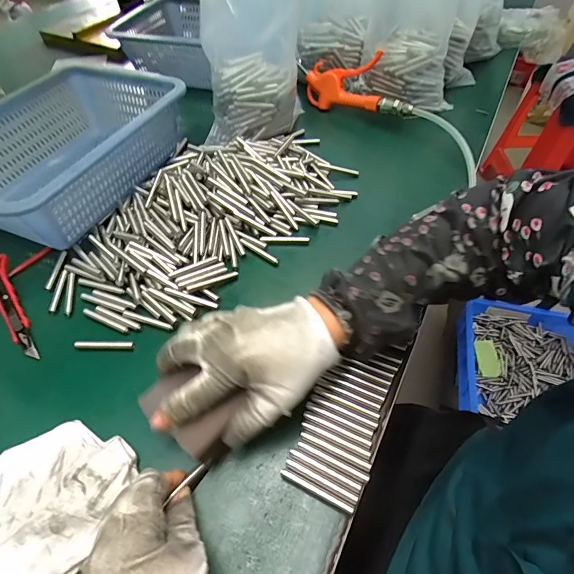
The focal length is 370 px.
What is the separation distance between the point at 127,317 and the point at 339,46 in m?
0.575

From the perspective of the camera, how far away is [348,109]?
624 millimetres

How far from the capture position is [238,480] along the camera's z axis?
0.287 m

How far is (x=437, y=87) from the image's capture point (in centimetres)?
61.8

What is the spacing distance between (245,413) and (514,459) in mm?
202

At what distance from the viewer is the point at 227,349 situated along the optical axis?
0.895 ft

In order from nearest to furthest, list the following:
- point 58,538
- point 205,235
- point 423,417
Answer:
point 58,538 < point 205,235 < point 423,417

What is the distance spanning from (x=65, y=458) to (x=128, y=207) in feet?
1.006

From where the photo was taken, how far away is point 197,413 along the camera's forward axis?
267 millimetres

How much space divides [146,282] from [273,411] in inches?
8.96

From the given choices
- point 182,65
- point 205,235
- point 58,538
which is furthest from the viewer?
point 182,65

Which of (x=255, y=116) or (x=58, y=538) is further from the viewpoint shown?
(x=255, y=116)

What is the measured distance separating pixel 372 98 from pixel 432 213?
383 mm

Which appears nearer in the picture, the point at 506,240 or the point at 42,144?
the point at 506,240

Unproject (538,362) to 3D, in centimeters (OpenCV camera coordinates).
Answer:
(69.1, 20.8, 102.2)

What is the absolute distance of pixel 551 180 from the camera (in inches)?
10.14

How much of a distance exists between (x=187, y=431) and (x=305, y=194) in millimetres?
318

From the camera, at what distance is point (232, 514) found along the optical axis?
10.75 inches

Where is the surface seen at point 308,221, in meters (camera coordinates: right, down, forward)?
(0.027, -0.081, 0.460)

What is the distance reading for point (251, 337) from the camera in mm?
274

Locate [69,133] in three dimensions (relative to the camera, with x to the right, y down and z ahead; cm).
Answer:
(-34.9, -24.7, 59.9)

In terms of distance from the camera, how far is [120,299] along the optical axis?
40.1 centimetres
